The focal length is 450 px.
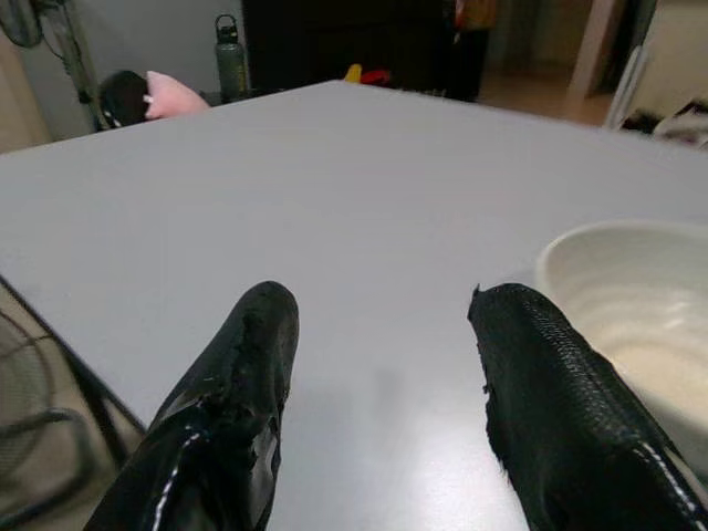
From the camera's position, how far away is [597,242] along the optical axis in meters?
0.255

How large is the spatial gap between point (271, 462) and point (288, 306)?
0.033 metres

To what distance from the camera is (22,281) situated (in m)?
0.332

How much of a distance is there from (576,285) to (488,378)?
191 mm

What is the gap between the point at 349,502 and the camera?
0.187 m

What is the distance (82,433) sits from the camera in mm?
979

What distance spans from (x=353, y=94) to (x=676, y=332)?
74.6cm

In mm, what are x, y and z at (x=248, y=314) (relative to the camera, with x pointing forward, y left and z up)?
(83, 20, -10)

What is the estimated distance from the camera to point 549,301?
0.276 feet

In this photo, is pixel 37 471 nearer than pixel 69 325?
No

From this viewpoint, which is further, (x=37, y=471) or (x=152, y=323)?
(x=37, y=471)

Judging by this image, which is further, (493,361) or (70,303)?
(70,303)

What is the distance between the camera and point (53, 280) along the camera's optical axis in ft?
1.089

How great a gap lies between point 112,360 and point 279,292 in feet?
0.706

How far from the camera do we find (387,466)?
0.663 feet

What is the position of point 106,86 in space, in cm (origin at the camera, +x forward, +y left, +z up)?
(95.5, 53.0, 37.1)

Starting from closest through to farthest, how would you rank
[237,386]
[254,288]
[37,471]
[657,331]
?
[237,386] → [254,288] → [657,331] → [37,471]

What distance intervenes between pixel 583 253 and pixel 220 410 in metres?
0.243

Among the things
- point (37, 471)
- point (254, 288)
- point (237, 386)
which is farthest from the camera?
point (37, 471)

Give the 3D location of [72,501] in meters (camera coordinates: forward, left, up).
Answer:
(0.867, 0.546, -0.468)

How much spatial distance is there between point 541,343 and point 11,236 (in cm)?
45.8

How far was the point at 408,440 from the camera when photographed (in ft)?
0.698

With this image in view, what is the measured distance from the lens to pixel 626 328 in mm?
254
